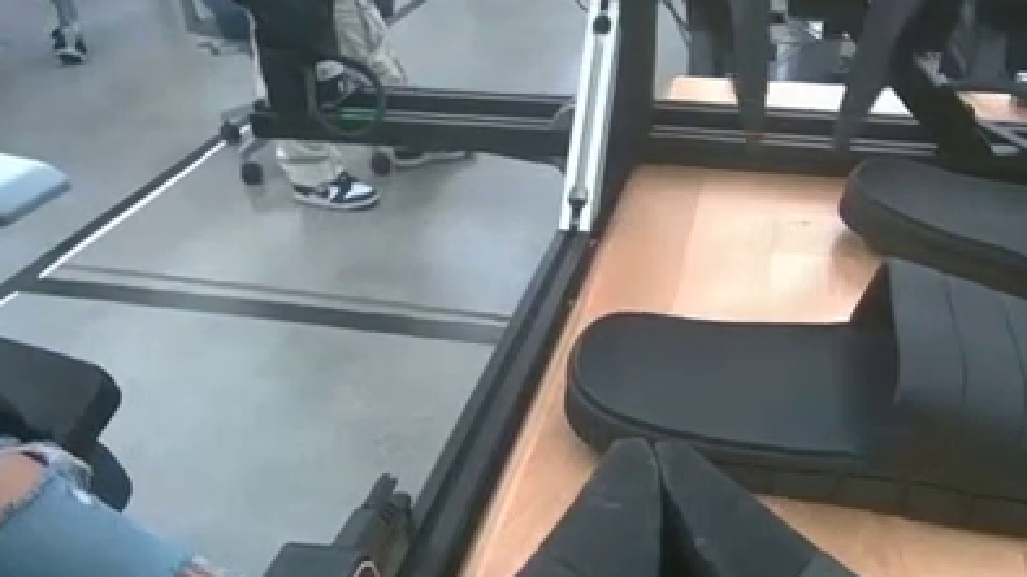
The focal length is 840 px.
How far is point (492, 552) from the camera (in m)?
0.307
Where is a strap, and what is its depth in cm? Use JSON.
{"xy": [986, 422], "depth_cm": 28.3}
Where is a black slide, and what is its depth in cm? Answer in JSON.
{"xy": [929, 414], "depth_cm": 28.5}
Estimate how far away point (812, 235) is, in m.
0.491
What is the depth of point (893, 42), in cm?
27.9
